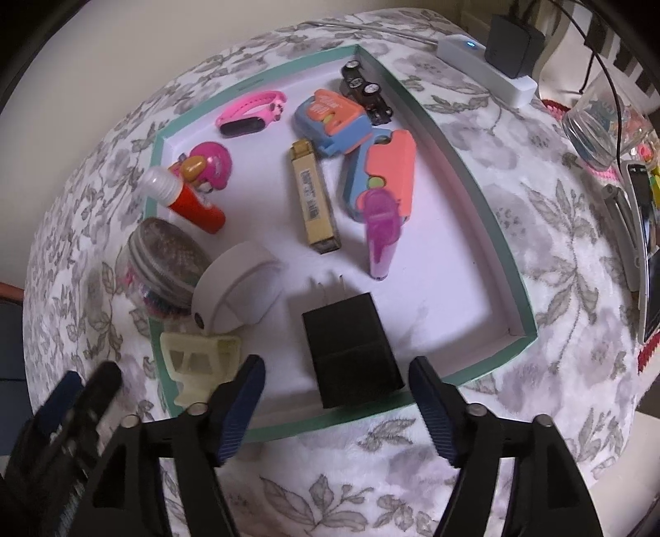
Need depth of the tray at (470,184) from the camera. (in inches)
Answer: 5.0 in
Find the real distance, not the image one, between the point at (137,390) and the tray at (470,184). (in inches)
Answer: 12.5 in
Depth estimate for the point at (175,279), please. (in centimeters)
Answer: 11.8 cm
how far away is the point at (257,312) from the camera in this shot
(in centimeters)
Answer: 15.6 cm
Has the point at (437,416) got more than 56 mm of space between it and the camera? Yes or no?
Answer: yes
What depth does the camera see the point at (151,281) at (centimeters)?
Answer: 11.0 cm
